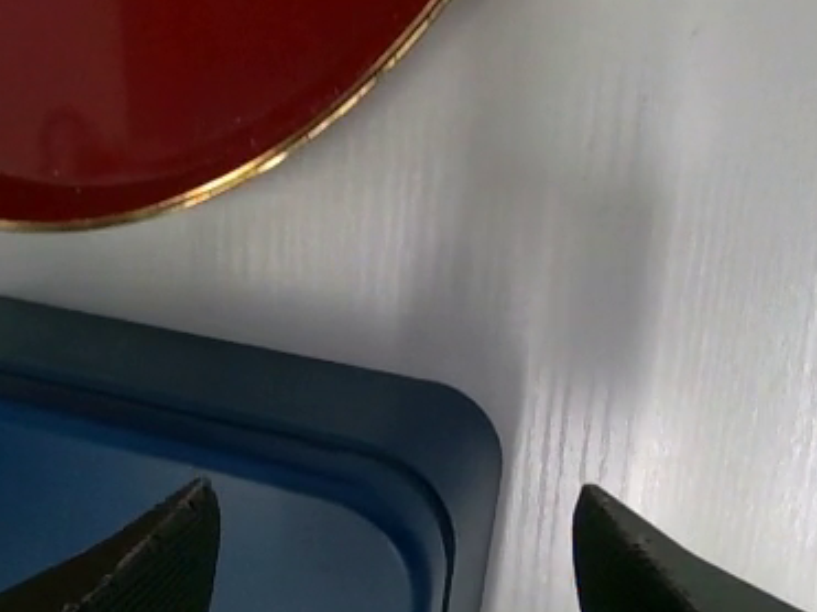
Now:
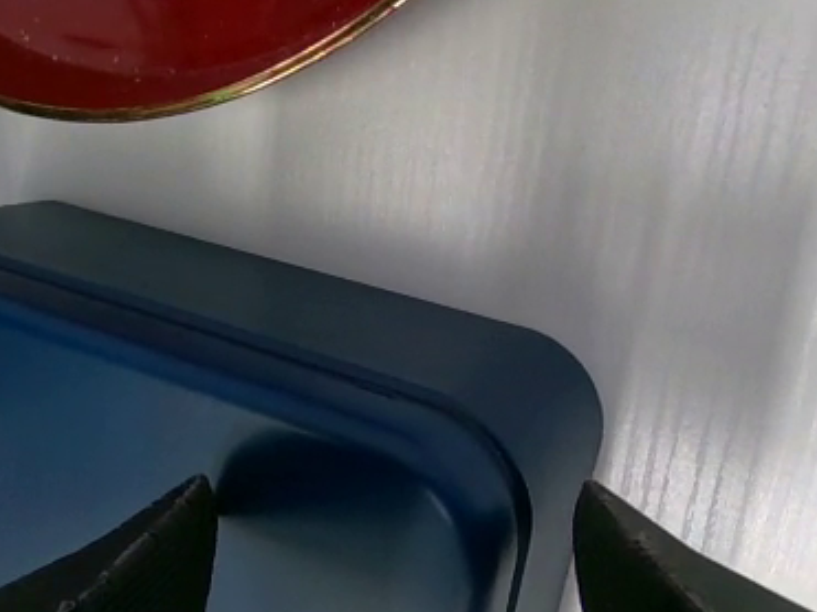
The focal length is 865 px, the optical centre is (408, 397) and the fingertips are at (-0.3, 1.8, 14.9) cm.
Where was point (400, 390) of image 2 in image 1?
[337, 443]
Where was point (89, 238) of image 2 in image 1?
[40, 331]
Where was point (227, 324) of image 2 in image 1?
[178, 398]
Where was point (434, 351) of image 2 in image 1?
[359, 406]
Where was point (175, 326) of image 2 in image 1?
[134, 405]
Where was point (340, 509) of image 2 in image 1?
[299, 550]
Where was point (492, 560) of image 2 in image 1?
[428, 581]
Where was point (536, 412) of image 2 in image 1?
[449, 452]
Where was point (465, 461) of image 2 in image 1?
[399, 500]
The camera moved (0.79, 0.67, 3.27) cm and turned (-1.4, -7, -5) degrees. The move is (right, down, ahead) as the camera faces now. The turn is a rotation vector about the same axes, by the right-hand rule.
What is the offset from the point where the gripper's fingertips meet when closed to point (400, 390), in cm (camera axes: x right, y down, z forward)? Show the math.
Same point in image 1: (337, 443)
Lens distortion: small
Corrected for the turn = (337, 443) rotated by (1.4, 7, 5) degrees = (440, 420)
Disparity in x = 440 - 400 = 40 px
Pixels from centre = 440 - 408 = 32 px
Depth = (focal length × move right - pixels from centre × move ahead) / disparity = (865 × 0.79 - 32 × 3.27) / 40 = (683.35 - 104.64) / 40 = 578.71 / 40 = 14.5 cm
Right of the camera = (x - centre x) × depth / focal length = (400 - 408) × 14.5 / 865 = -0.1 cm
Down from the camera = (y - centre y) × depth / focal length = (390 - 397) × 14.5 / 865 = -0.1 cm
From the fingertips = (right, down, depth) - fingertips = (-0.1, -0.1, 14.5) - (-0.3, 1.8, 14.9) = (0.2, -1.9, -0.4) cm
Between the fingers? maybe
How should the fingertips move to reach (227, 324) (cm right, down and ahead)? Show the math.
Same point in image 1: (178, 398)
Lens distortion: small
Corrected for the turn = (178, 398) rotated by (1.4, 7, 5) degrees = (290, 362)
Disparity in x = 290 - 227 = 63 px
Pixels from centre = 290 - 408 = -118 px
Depth = (focal length × move right - pixels from centre × move ahead) / disparity = (865 × 0.79 - (-118) × 3.27) / 63 = (683.35 - (-385.86)) / 63 = 1069.21 / 63 = 17.0 cm
Right of the camera = (x - centre x) × depth / focal length = (227 - 408) × 17.0 / 865 = -3.6 cm
Down from the camera = (y - centre y) × depth / focal length = (324 - 397) × 17.0 / 865 = -1.4 cm
From the fingertips = (right, down, depth) - fingertips = (-3.6, -1.4, 17.0) - (-0.3, 1.8, 14.9) = (-3.3, -3.2, 2.1) cm
Between the fingers? no
